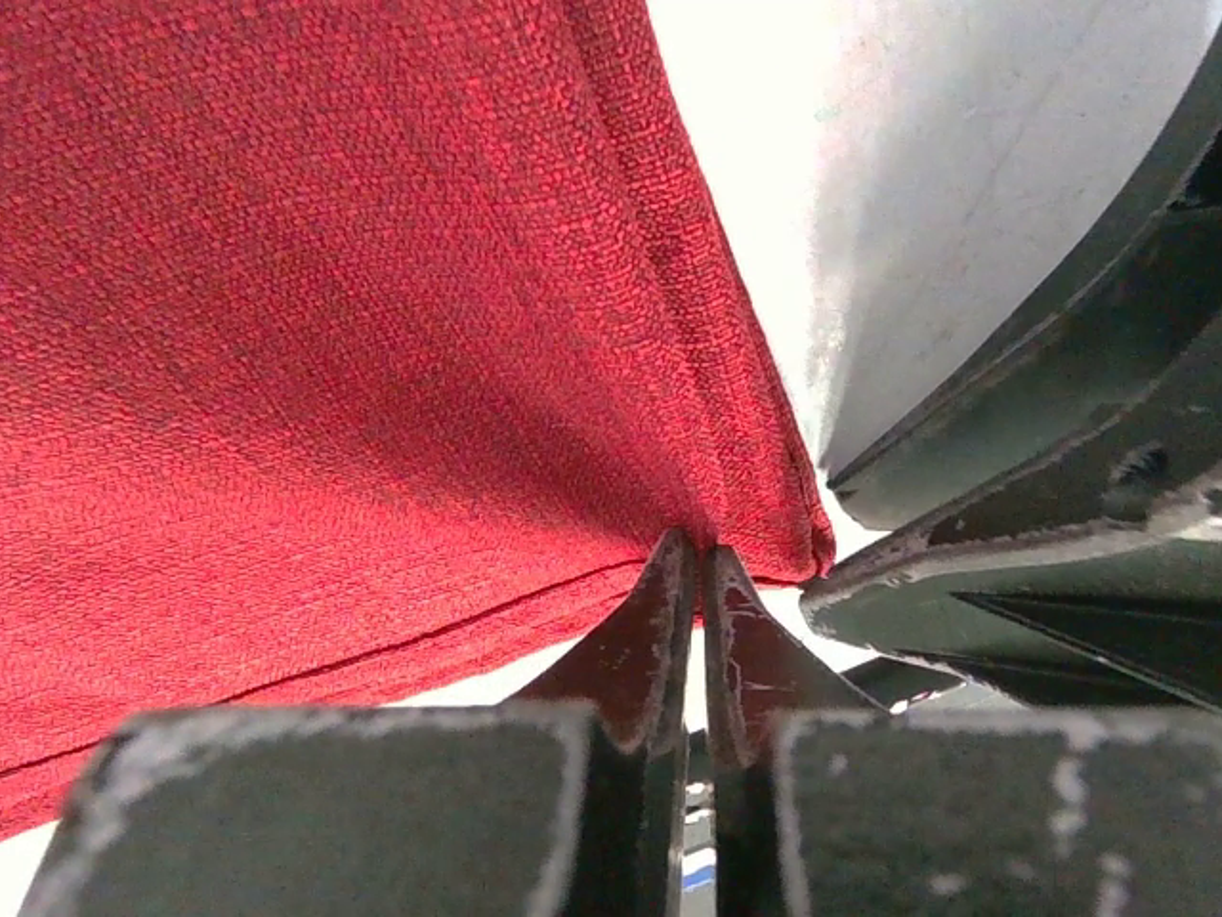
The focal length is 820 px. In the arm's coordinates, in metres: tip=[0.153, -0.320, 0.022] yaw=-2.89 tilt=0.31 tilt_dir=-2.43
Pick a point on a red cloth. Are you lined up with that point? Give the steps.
Red cloth: at (338, 381)
Spot straight below the gripper: (693, 535)
Error right in the picture ≈ -0.050 m
Error up in the picture ≈ 0.045 m
Picture right, in the arm's axes = (cos(yaw), sin(yaw)) = (cos(-2.89), sin(-2.89)) = (-0.969, -0.249)
Picture up, in the arm's axes = (-sin(yaw), cos(yaw)) = (0.249, -0.969)
Move = error right × picture right + error up × picture up = -0.050 × (-0.969, -0.249) + 0.045 × (0.249, -0.969) = (0.060, -0.031) m
Target = tip + move = (0.153, -0.320) + (0.060, -0.031) = (0.213, -0.351) m
Length of the move = √(0.060² + (-0.031)²) = 0.068 m
Lined up (within 0.02 m)? 0.068 ≥ 0.02, so no
